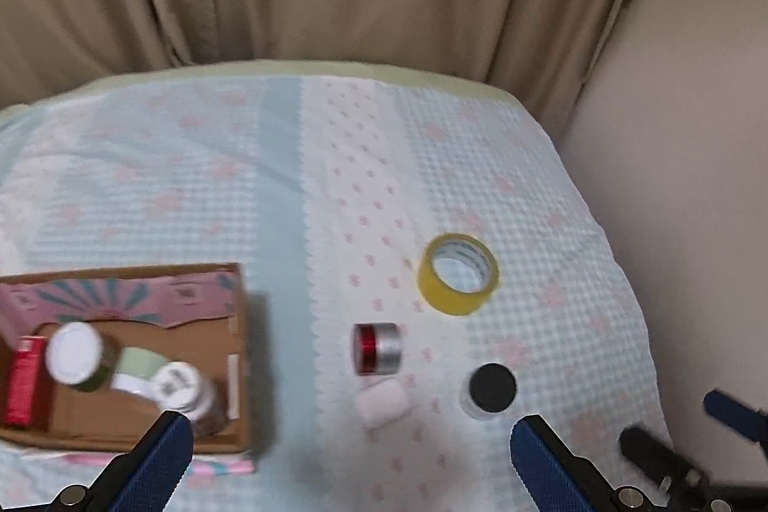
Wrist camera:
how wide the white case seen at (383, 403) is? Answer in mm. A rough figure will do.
49
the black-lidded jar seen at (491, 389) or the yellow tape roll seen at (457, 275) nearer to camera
black-lidded jar
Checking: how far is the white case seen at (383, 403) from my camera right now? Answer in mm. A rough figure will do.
331
